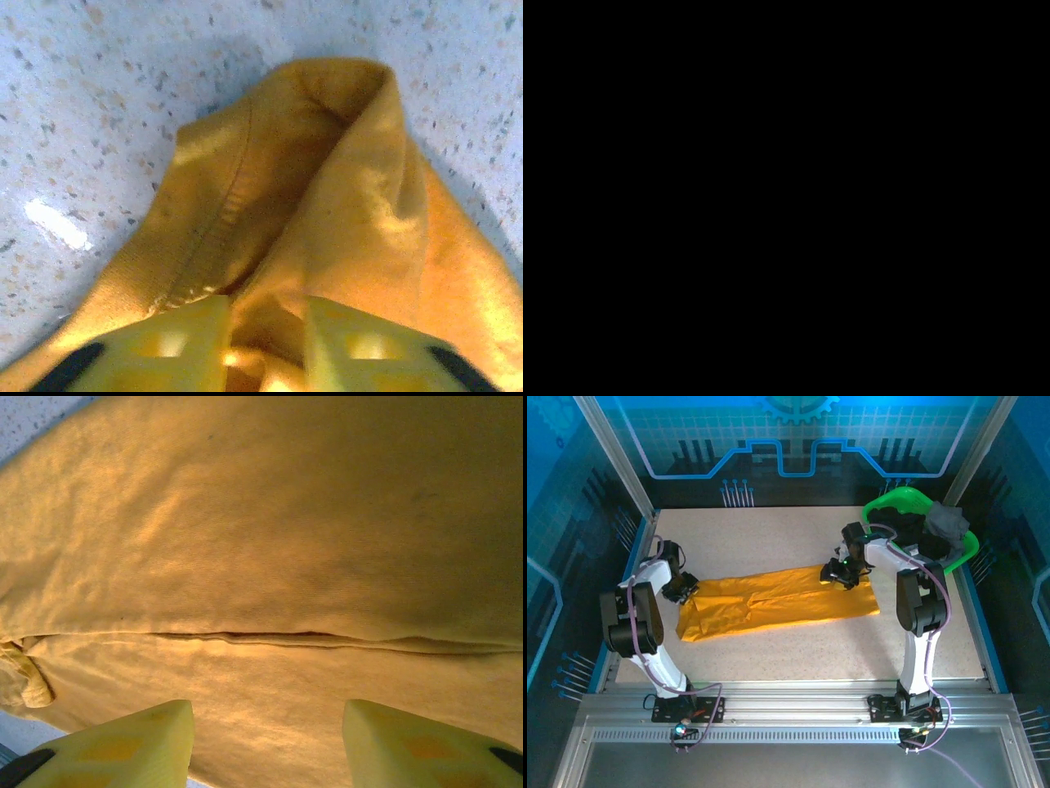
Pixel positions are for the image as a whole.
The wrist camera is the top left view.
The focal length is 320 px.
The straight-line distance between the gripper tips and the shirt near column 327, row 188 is 41 millimetres.
